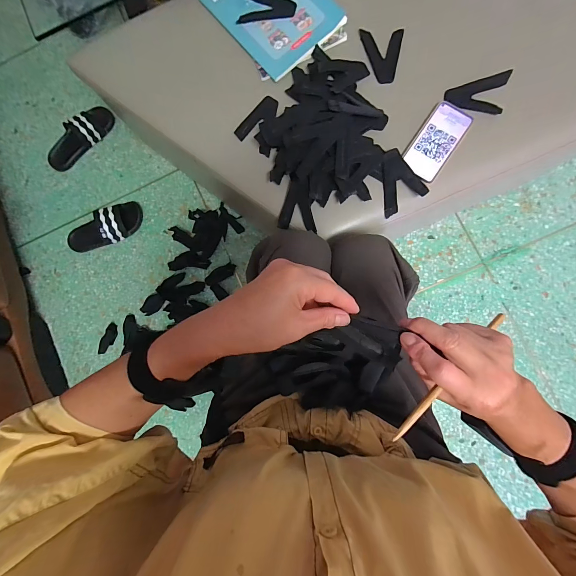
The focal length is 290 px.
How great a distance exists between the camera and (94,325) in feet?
3.06

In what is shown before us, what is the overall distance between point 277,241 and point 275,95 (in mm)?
314

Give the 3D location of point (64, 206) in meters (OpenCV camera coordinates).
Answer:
(-0.737, -0.268, 0.958)

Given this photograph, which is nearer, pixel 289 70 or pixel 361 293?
pixel 361 293

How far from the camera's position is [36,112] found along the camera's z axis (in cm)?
99.4

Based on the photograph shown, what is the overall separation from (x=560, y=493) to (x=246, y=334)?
32.5 cm

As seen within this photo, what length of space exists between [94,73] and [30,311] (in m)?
0.70

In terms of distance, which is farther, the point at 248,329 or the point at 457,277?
the point at 457,277

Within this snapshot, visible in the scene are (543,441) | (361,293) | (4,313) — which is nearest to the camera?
(543,441)

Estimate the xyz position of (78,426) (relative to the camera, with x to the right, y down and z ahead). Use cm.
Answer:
(-17.4, 11.5, 24.2)

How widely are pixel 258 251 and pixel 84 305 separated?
0.73m

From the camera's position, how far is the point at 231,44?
582mm

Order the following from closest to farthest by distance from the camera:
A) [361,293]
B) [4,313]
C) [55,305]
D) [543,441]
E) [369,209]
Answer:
[543,441], [361,293], [369,209], [4,313], [55,305]

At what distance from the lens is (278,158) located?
54.8 centimetres

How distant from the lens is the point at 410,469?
0.28 m

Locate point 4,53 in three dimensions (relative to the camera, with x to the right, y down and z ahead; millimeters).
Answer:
(-1016, -840, 1042)

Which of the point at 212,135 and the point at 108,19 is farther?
the point at 108,19

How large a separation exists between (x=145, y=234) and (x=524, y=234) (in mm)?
1175

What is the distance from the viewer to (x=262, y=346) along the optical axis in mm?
231

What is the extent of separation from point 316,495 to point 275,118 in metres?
0.60

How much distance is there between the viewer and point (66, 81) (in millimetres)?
1030

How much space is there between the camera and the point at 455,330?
240 millimetres

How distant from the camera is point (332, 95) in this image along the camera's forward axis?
1.735 feet
